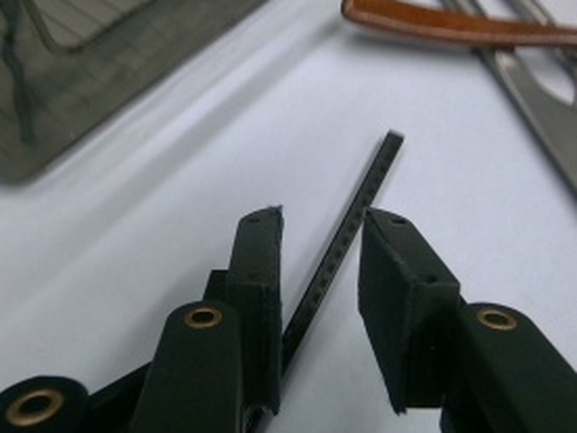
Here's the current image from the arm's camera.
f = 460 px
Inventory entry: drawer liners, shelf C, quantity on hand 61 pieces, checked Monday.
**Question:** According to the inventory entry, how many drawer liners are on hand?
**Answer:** There are 61 pieces on hand.

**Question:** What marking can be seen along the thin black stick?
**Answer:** It has a row of small, evenly spaced marks along its length.

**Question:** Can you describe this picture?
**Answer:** A black robotic gripper is open around a thin black stick on a white surface, with a grey tray-like object at the upper left and metal utensils and a brown handle-like piece at the upper right.

**Question:** depth of the point at (377, 34)
Give it in centimeters. A rough figure will do. Tell me briefly.
**Answer:** That's 19 cm.

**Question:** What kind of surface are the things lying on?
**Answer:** A plain white surface

